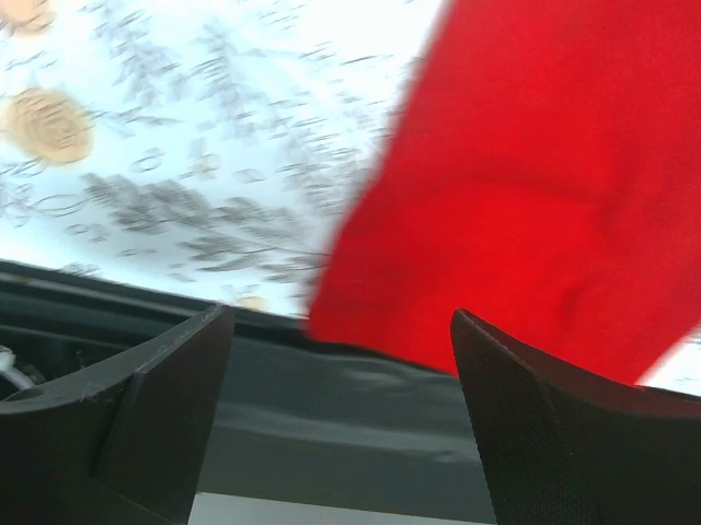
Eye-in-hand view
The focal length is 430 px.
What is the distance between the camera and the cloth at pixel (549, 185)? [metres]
Roughly 0.175 metres from the viewpoint.

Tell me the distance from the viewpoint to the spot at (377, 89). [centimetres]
Estimated at 15.5 centimetres.

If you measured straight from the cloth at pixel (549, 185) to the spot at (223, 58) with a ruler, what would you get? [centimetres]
About 13.5 centimetres.

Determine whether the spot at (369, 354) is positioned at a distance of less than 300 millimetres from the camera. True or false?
true

